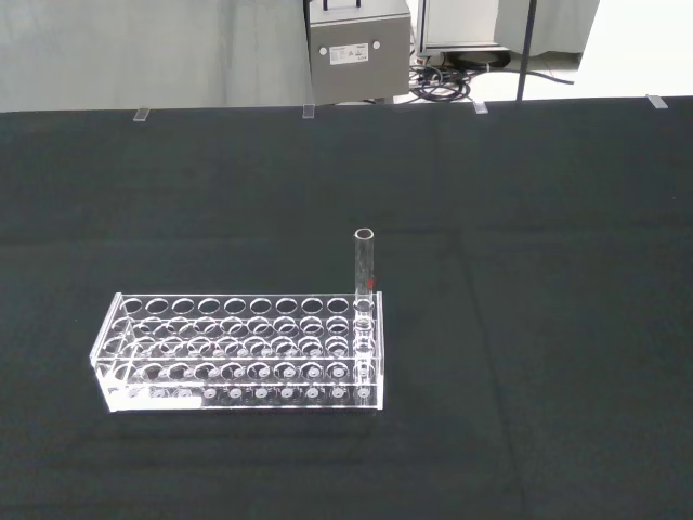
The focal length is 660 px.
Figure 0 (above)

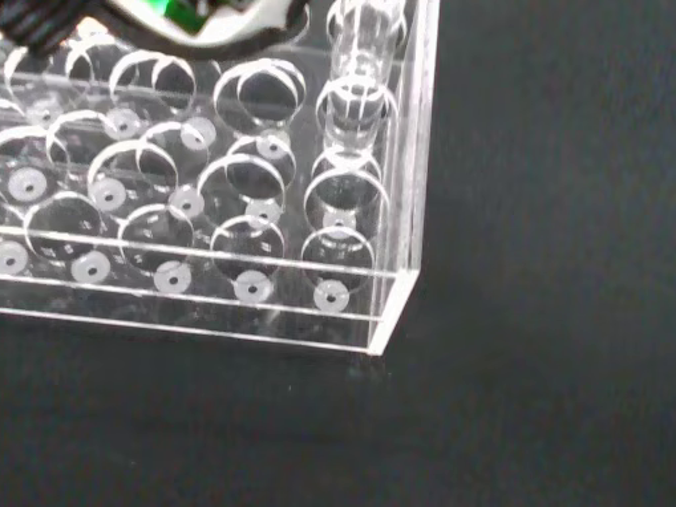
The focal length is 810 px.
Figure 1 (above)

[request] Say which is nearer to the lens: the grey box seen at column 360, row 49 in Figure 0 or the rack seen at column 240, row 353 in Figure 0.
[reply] The rack
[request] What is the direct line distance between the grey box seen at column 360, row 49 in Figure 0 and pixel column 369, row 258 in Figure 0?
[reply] Approx. 1.28 m
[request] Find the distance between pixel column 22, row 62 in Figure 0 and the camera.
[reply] Approx. 1.50 m
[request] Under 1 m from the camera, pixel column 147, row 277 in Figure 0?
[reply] Yes
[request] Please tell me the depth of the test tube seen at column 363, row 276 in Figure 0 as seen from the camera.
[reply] Approx. 0.58 m
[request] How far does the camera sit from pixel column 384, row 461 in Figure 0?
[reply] Approx. 0.57 m
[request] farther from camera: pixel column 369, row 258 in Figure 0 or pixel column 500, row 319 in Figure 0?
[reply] Pixel column 500, row 319 in Figure 0
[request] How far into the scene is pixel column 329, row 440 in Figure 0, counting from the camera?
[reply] Approx. 0.58 m
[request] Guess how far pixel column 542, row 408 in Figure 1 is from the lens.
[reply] Approx. 0.24 m
